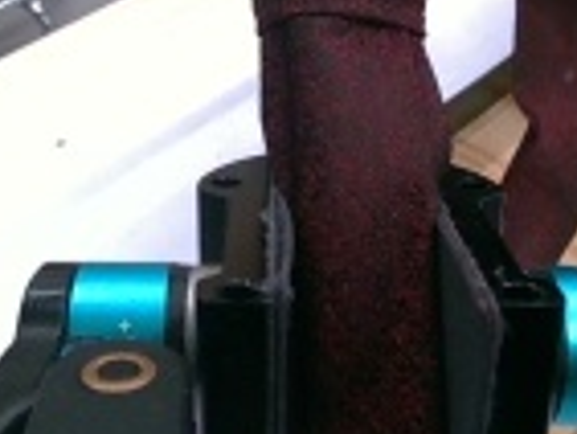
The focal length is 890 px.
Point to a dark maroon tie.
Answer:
(370, 317)

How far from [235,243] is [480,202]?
0.078ft

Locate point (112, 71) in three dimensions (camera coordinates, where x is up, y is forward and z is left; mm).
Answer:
(58, 350, 70)

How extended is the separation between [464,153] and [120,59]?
0.480ft

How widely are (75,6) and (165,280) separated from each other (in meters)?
1.341

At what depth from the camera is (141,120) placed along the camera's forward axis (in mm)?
305

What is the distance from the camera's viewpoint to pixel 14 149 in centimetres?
31.9

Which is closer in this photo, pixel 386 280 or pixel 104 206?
pixel 386 280

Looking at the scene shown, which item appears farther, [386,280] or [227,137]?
[227,137]

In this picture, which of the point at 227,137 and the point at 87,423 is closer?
the point at 87,423

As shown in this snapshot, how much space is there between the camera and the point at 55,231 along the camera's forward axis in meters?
0.273

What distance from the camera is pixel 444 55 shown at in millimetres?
340

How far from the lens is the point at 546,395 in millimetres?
74

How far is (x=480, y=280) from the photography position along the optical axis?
7.4cm

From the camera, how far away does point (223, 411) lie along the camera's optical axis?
0.251 ft

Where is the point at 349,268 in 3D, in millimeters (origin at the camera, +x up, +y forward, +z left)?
(-4, 79, -5)

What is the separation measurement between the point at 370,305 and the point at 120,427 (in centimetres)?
2.7

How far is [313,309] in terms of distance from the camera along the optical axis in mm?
80
